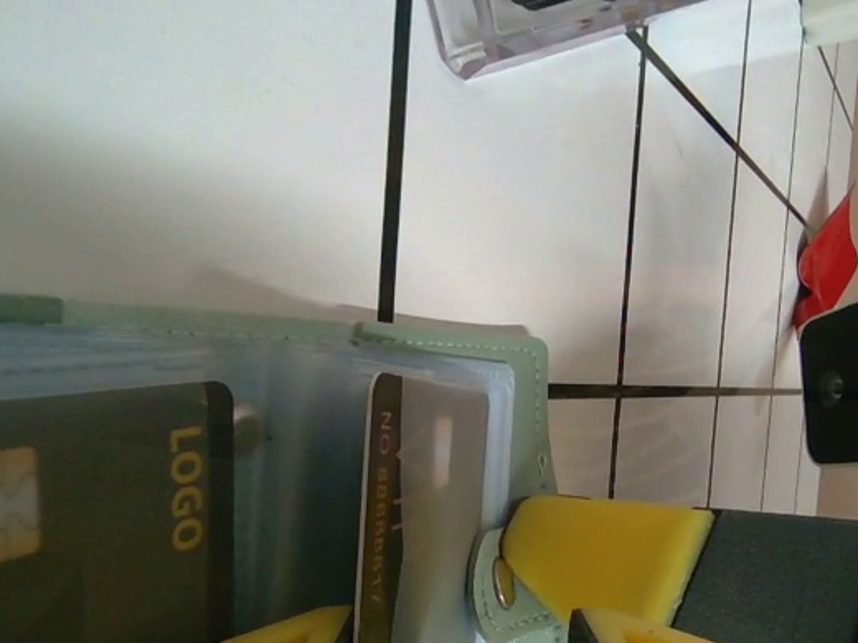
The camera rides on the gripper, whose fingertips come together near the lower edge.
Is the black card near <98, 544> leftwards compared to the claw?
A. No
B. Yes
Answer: B. Yes
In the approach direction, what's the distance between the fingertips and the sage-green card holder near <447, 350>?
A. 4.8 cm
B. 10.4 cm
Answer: A. 4.8 cm
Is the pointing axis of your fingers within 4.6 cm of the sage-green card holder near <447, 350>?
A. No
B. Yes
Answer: B. Yes
